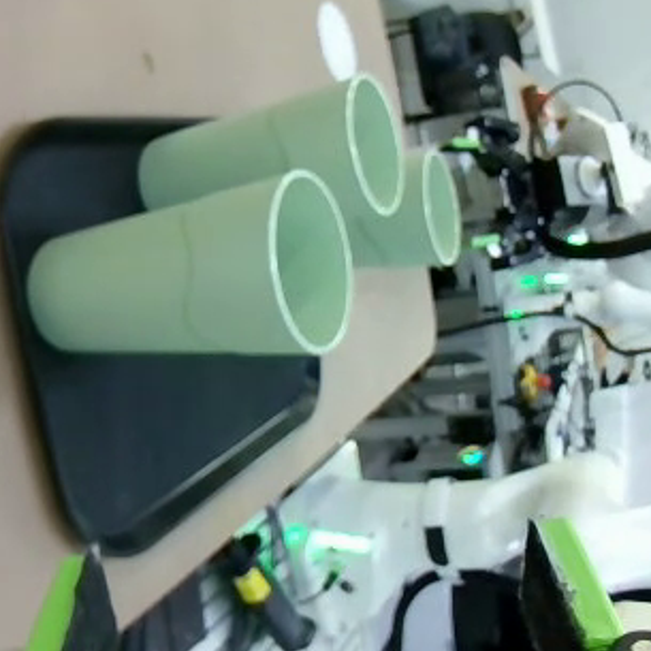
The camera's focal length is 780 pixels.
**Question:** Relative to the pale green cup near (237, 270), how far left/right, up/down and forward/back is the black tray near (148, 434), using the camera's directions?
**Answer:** Left 6.4 centimetres, down 10.6 centimetres and forward 15.8 centimetres.

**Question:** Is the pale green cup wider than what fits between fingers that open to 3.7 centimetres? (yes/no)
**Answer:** Yes.

